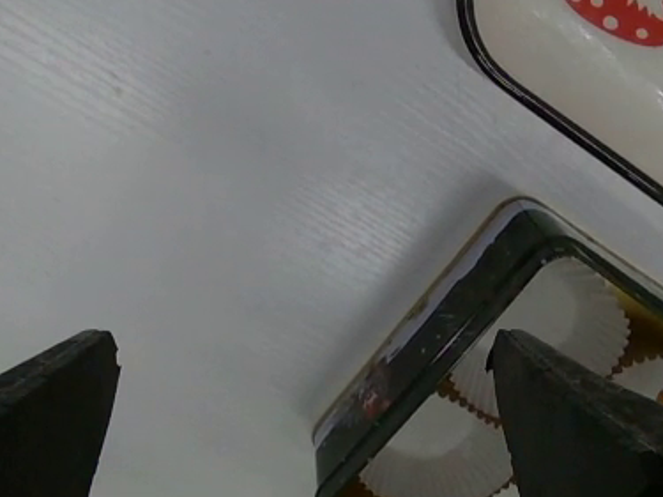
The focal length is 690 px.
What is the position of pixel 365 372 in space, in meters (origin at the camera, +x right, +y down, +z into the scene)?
(0.016, 0.060, 0.336)

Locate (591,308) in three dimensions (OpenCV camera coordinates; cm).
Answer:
(11.4, 2.7, 30.3)

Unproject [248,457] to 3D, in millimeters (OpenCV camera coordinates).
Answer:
(-44, 111, 363)

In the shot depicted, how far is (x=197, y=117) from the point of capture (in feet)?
0.92

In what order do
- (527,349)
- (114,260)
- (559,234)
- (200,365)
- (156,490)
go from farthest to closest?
(156,490) > (200,365) > (114,260) > (559,234) > (527,349)

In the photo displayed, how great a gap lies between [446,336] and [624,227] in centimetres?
10.1

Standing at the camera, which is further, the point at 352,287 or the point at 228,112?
the point at 352,287

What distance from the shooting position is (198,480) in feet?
1.21

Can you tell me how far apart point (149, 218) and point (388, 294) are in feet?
0.37

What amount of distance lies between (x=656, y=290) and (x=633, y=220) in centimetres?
3.4

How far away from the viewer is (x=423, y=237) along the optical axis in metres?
0.31

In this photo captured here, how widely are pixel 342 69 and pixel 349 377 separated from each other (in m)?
0.15

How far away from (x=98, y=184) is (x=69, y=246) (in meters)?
0.03

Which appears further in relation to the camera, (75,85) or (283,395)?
(283,395)

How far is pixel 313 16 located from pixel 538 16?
86 millimetres

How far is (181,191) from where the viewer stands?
0.29 metres

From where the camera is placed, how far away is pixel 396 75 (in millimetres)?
276

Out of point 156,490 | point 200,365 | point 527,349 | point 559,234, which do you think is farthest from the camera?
point 156,490

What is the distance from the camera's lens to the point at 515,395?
13.2 centimetres

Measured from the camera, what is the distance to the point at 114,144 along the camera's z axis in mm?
283

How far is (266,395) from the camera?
34.5 centimetres

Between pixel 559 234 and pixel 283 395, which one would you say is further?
pixel 283 395

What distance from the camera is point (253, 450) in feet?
1.19
